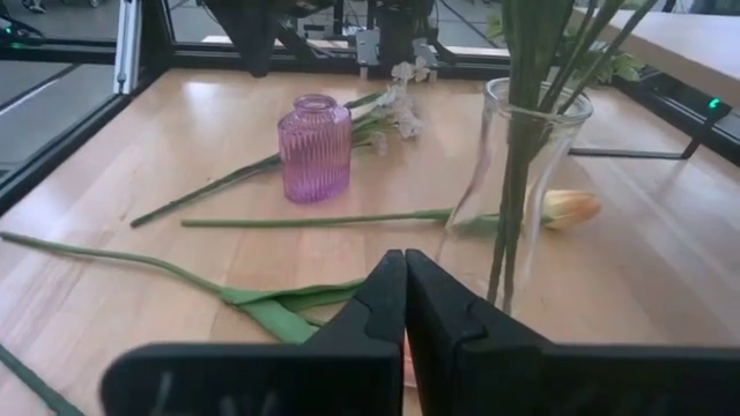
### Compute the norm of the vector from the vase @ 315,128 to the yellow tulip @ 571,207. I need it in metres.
~0.211 m

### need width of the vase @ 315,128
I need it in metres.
~0.059 m

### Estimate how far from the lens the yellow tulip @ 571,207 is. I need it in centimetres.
~29.6 cm

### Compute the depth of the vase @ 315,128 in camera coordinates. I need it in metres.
~0.288 m

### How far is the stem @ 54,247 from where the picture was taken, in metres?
~0.259 m

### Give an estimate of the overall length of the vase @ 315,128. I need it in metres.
~0.087 m

